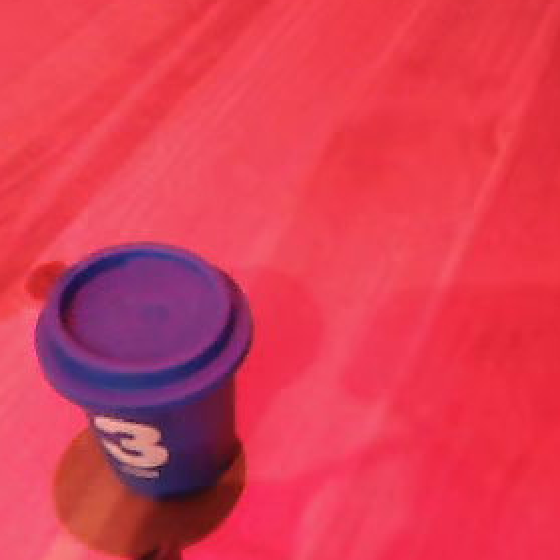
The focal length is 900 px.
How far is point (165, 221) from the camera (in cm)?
23.3
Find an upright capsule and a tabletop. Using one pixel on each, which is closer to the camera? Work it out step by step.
Upright capsule: at (147, 364), depth ≈ 14.5 cm
Tabletop: at (506, 177), depth ≈ 24.8 cm
Comparison: 14.5 < 24.8
Closer: upright capsule
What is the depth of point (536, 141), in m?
0.260
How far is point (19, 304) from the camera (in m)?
0.212
